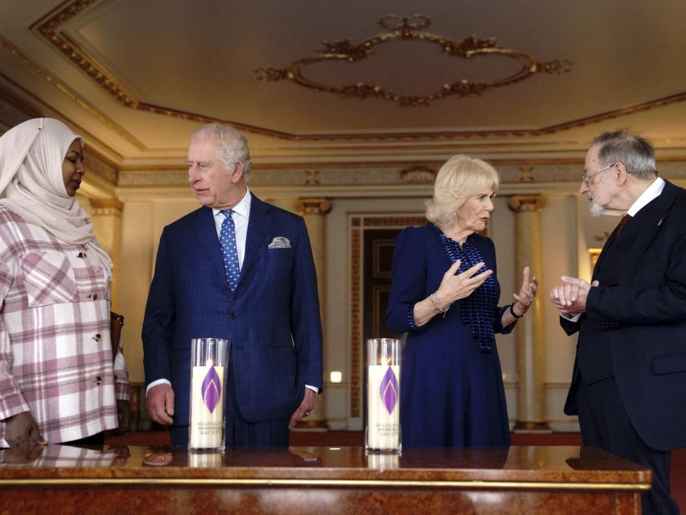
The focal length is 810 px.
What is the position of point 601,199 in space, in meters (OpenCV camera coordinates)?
(0.79, -0.18, 2.48)

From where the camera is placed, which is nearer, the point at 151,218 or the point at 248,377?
the point at 248,377

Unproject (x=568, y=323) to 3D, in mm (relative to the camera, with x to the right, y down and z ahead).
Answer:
(735, 216, 2625)

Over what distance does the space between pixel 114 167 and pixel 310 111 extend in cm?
299

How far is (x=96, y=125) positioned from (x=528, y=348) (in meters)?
5.48

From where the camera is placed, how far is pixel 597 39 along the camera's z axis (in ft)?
20.9

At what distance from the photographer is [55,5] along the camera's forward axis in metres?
5.58

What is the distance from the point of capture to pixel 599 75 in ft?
23.7

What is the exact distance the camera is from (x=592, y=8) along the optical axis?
227 inches

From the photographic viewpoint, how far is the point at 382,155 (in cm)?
970

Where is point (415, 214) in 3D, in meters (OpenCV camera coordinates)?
(0.89, -0.53, 9.92)

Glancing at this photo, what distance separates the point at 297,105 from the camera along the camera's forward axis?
811 cm

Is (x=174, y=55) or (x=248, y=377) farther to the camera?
(x=174, y=55)

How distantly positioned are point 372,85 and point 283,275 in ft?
17.5

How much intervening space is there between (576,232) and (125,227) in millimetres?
5568

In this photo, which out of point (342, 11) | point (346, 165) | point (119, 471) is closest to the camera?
point (119, 471)

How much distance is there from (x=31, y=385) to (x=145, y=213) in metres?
8.19

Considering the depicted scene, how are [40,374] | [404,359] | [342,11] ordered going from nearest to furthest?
[40,374]
[404,359]
[342,11]

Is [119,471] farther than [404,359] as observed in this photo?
No

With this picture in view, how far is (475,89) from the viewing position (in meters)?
7.64

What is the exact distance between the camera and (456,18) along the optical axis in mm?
5975

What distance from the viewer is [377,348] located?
167cm

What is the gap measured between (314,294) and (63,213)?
0.80 m
